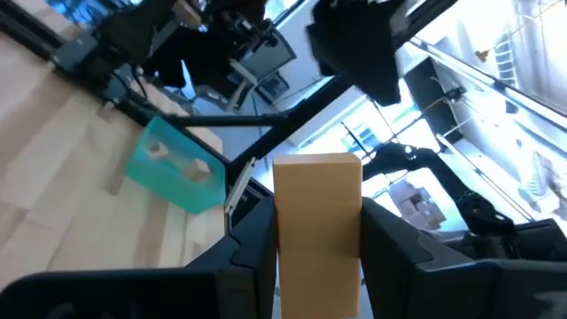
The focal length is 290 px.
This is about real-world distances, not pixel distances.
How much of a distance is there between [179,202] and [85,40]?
1.310ft

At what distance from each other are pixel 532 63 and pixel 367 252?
4189mm

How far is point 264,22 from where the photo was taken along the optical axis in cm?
198.8

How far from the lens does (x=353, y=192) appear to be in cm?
9.7

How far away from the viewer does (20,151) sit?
1.226 feet

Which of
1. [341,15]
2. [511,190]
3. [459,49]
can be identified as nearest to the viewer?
[341,15]

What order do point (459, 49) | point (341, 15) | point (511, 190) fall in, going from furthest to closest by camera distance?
point (511, 190) > point (459, 49) > point (341, 15)

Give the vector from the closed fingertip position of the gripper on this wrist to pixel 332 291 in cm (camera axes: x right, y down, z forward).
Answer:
(0.7, 2.9, -0.4)

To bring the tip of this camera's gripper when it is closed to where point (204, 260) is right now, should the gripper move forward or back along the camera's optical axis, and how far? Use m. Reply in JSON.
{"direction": "back", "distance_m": 0.046}

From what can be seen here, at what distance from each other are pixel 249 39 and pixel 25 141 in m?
1.675

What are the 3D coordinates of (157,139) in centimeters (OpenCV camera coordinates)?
(-25.6, -4.6, 56.8)

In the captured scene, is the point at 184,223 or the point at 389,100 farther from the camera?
the point at 184,223

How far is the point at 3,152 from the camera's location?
0.355m

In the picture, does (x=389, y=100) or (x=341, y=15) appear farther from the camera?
(x=341, y=15)

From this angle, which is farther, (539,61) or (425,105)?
(425,105)

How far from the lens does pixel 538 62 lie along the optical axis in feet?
9.998

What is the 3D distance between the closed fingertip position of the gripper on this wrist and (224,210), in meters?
0.592

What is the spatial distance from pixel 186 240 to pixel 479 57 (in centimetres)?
400.7

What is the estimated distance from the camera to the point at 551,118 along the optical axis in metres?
2.743

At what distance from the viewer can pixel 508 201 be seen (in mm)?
4286

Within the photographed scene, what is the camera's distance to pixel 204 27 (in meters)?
1.819

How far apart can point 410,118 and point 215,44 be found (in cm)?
350.0

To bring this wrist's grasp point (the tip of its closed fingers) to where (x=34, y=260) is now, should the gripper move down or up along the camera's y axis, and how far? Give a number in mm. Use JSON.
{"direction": "down", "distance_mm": 88}

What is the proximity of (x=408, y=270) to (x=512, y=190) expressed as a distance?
541.2cm

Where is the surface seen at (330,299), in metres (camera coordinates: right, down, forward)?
(0.016, 0.051, 0.106)

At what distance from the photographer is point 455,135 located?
4.527 meters

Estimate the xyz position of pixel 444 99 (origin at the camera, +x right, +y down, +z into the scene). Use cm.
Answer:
(240.6, -96.1, 434.3)
